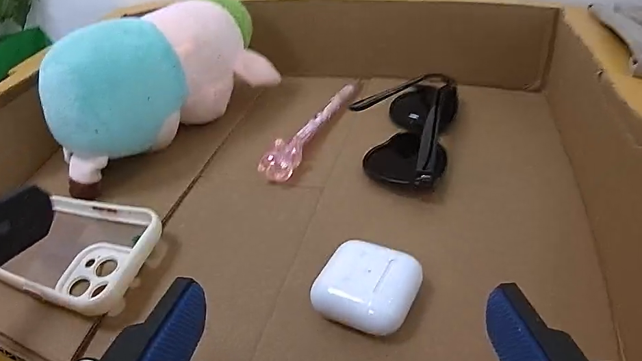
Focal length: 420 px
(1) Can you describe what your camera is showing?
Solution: A shallow cardboard box holds a plush toy, a pink pen-like stick, black sunglasses, a phone case and a glossy white earbud case, with gripper jaws at the lower edge.
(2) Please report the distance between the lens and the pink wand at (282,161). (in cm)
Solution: 26.9
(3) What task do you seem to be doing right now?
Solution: Reaching for a small item.
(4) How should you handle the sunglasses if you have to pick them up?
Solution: Grip them gently by the frame, keeping the jaws off the lenses so they don't get scratched.
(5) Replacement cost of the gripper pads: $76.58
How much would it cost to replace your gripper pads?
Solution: Replacing the gripper pads would cost $76.58.
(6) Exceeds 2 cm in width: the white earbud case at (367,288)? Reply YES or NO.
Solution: YES.
